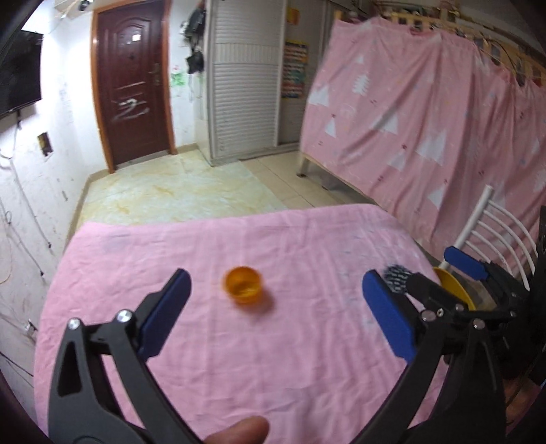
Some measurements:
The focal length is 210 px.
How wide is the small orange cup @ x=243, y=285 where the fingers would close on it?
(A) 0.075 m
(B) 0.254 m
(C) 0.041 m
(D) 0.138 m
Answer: (C)
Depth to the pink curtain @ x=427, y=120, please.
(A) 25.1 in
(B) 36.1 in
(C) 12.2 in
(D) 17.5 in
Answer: (B)
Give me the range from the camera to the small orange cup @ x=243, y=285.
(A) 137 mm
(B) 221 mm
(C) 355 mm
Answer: (B)
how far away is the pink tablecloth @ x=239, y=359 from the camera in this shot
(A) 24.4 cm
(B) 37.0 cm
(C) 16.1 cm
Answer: (C)
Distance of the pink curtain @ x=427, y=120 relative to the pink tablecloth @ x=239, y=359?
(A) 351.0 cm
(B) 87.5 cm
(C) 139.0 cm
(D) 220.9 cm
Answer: (C)
